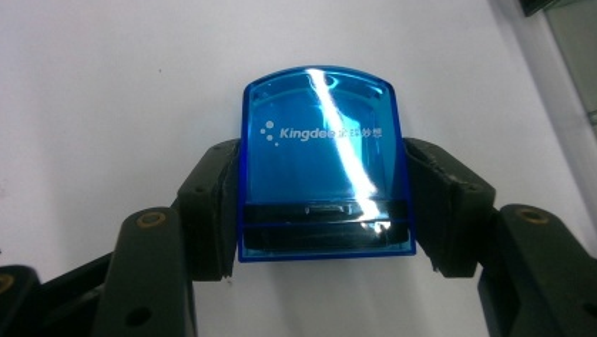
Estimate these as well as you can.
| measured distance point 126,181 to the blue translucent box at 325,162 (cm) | 7.0 |
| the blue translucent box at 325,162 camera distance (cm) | 8.7 |
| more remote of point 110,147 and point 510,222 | point 110,147 |
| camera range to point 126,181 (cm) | 10.6 |
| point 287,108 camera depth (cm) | 9.0 |
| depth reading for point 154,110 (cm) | 11.0 |
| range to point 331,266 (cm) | 10.7 |
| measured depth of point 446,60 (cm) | 11.9 |
